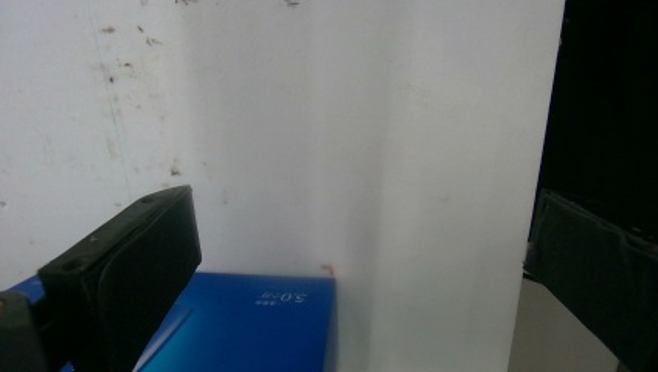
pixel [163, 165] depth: 249 mm
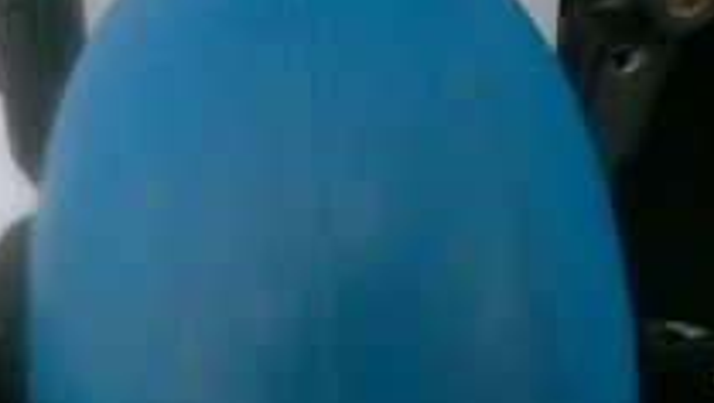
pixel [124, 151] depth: 71 mm
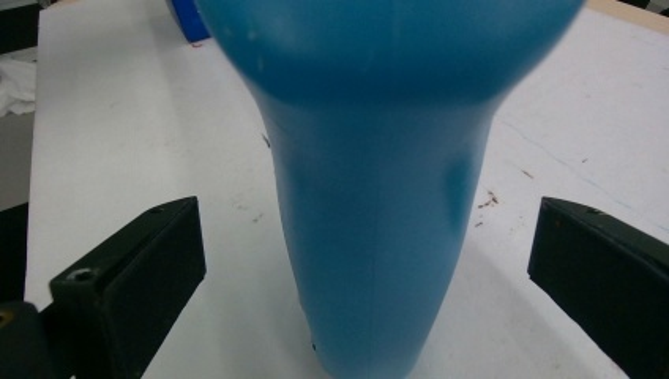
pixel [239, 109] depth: 266 mm
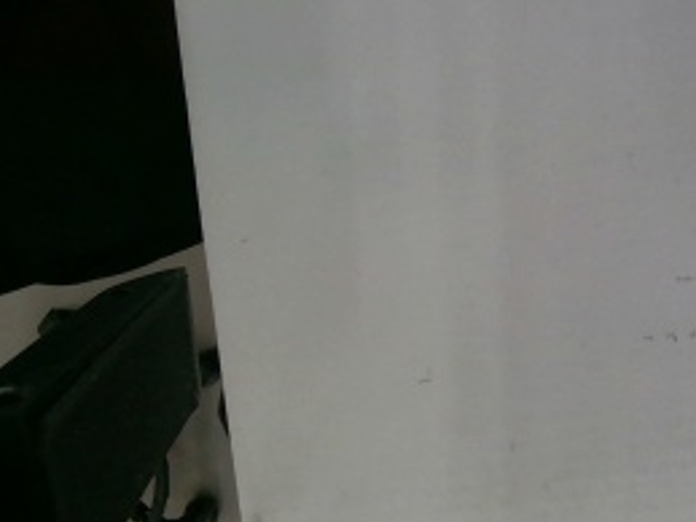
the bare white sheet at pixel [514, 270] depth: 268 mm
